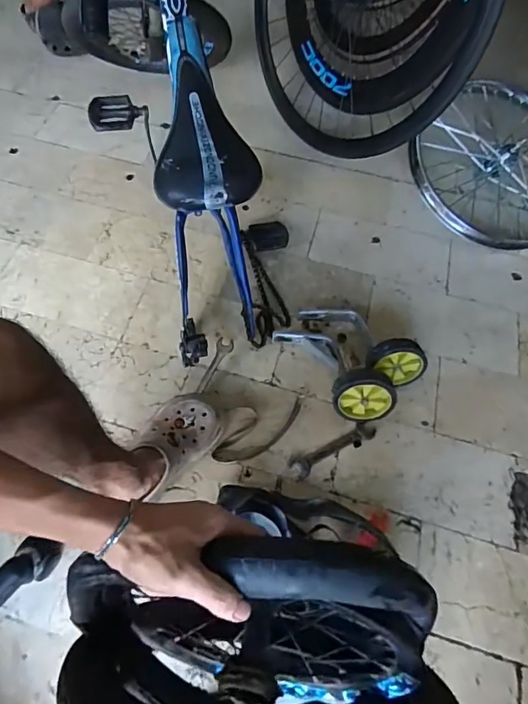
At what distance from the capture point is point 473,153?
3.360ft

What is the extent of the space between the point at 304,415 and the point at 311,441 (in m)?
0.05

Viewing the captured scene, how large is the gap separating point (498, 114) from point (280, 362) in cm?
83.3

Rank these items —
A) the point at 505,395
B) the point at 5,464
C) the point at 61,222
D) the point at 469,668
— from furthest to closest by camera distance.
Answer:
the point at 61,222 > the point at 505,395 > the point at 469,668 > the point at 5,464

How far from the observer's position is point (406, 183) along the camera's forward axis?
1.10 metres

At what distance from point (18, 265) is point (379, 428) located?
790 mm

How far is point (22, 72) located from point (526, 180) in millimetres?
1328

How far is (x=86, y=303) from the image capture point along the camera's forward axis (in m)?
0.93

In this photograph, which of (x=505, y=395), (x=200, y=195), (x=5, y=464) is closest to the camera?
(x=5, y=464)

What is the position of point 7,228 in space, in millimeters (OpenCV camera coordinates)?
(-564, -270, 976)

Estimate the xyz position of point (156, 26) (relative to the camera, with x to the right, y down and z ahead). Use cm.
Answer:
(-22.0, -66.4, 87.8)

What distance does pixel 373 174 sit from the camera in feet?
3.59

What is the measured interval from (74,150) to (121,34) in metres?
0.30

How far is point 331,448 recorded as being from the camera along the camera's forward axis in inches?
33.01

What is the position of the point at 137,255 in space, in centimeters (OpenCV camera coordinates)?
(-27.4, -20.8, 98.0)

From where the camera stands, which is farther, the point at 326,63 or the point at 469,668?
the point at 326,63

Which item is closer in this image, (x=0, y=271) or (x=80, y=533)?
(x=80, y=533)

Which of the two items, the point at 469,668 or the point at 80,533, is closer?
the point at 80,533

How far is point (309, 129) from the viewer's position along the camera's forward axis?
3.751 feet

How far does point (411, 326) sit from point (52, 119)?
1031 mm

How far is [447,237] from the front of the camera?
1038 millimetres

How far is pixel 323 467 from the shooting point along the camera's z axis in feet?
2.72

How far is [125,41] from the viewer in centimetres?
107.0
